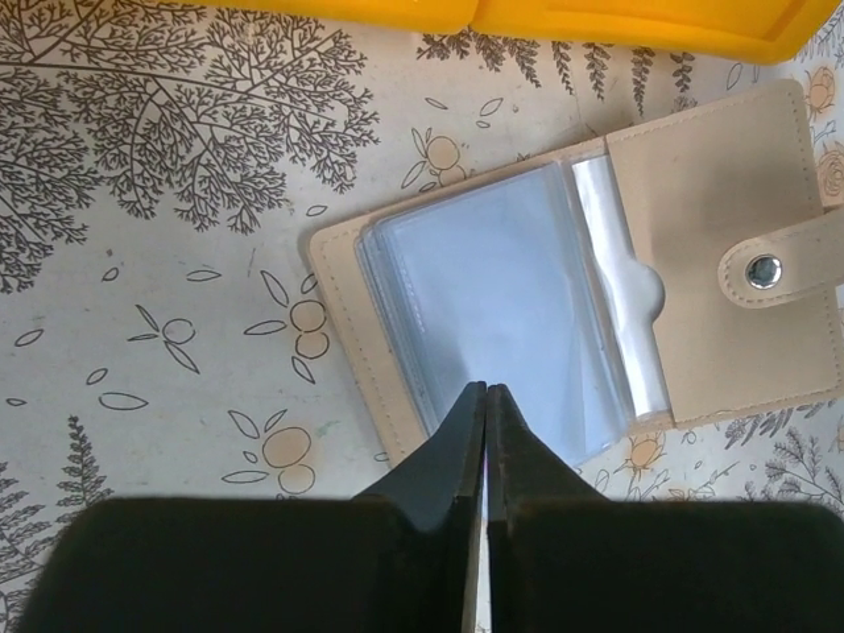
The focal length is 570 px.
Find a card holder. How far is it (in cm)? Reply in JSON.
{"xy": [689, 191], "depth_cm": 17.5}
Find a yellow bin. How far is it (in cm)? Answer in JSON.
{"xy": [754, 32], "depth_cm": 17.4}
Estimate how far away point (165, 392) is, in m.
0.14
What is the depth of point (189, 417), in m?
0.14
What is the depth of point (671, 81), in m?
0.20
